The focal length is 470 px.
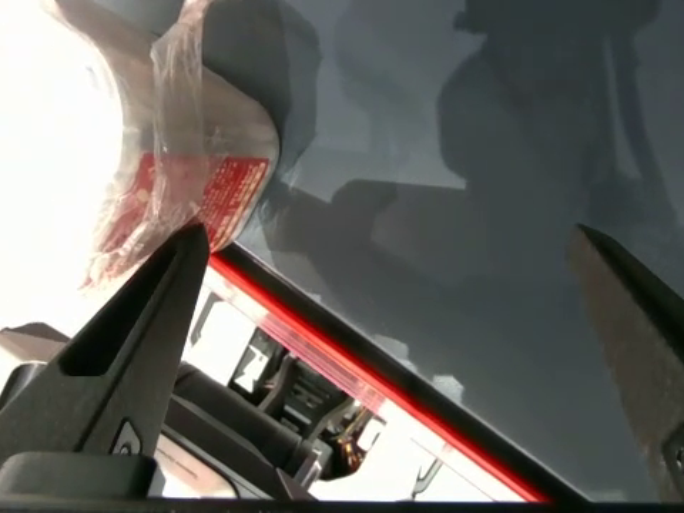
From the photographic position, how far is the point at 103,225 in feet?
0.292

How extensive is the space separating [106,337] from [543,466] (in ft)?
0.426

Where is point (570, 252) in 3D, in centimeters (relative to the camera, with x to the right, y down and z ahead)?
(6.4, -0.1, 13.0)

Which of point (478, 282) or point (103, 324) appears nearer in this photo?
point (103, 324)

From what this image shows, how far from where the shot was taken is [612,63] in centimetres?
12.5

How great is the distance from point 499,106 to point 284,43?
0.228ft

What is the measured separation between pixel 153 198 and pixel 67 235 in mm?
18

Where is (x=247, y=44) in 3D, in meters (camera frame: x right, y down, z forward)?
(-0.030, -0.068, 0.152)

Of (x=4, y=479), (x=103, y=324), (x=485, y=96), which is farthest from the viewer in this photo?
(x=485, y=96)

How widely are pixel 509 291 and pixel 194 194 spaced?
0.305ft

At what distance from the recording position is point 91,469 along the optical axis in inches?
2.49

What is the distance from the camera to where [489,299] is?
0.142 metres

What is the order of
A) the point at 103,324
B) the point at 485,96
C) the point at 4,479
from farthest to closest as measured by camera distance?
1. the point at 485,96
2. the point at 103,324
3. the point at 4,479

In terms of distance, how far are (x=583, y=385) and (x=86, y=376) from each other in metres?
0.129

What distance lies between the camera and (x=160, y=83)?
0.314 feet

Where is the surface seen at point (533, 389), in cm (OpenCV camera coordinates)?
(5.8, 4.0, 14.1)

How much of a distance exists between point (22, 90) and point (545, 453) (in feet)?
0.524

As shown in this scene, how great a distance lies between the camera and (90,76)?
0.081 m

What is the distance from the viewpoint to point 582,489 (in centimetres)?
14.1

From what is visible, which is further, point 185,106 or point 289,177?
point 289,177

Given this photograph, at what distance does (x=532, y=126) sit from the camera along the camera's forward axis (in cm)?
13.3

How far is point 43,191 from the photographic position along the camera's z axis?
0.282 ft

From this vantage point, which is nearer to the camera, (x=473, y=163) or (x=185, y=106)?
(x=185, y=106)
